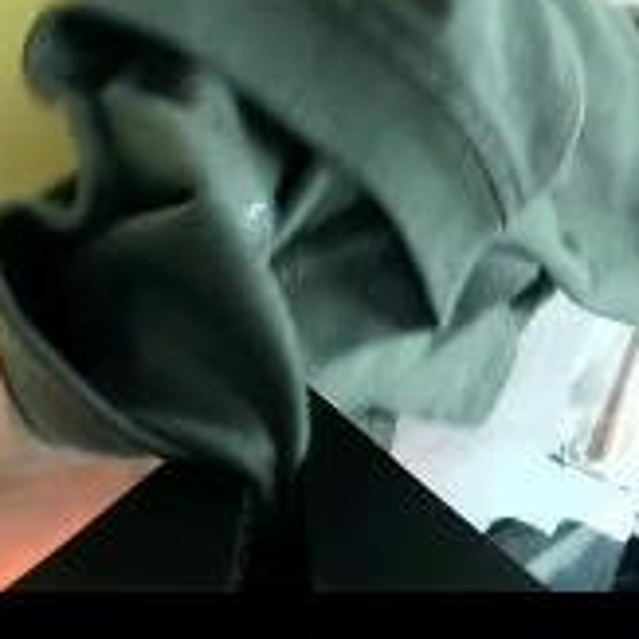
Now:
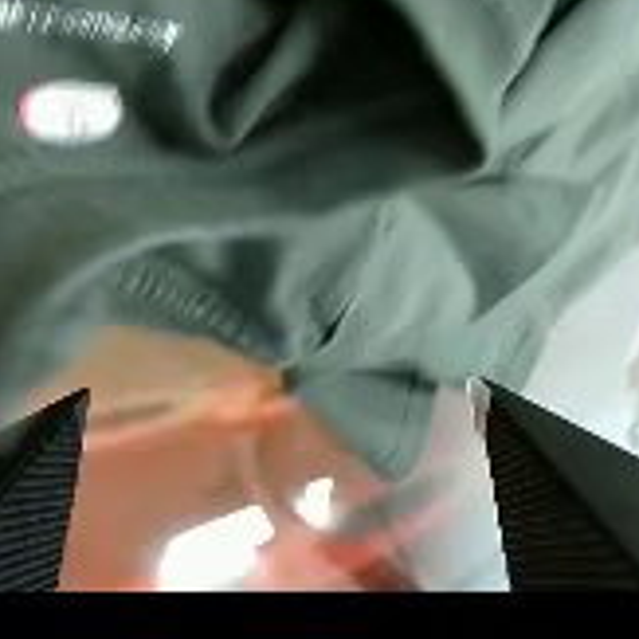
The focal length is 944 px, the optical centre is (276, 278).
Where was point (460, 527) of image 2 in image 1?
hidden
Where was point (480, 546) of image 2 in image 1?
hidden
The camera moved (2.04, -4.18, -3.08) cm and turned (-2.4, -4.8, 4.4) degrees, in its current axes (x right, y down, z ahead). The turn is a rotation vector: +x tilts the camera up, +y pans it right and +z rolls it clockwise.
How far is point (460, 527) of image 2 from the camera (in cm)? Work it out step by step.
In image 1: hidden, so can't triangulate
Estimated depth ≈ 48.5 cm
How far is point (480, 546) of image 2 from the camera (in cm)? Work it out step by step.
In image 1: hidden, so can't triangulate
Estimated depth ≈ 51.4 cm
